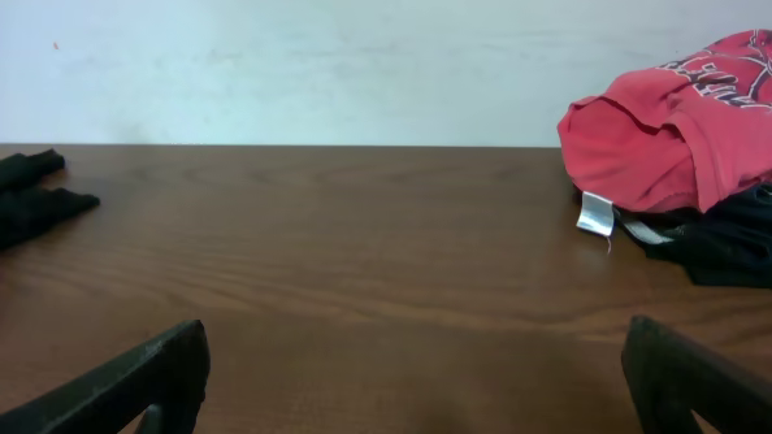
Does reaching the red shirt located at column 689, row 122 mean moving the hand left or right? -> Should be right.
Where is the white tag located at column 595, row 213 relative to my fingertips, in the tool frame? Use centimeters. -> Shift 17.6 centimeters to the right, 11.2 centimeters down and 29.4 centimeters forward.
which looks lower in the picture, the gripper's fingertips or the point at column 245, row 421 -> In the picture, the point at column 245, row 421 appears lower than the gripper's fingertips.
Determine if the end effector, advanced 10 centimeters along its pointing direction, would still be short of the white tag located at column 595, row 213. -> Yes.
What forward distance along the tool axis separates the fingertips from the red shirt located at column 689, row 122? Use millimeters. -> Roughly 265 millimeters ahead of the tips.
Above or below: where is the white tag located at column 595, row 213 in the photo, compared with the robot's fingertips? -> In the photo, the white tag located at column 595, row 213 is above the robot's fingertips.
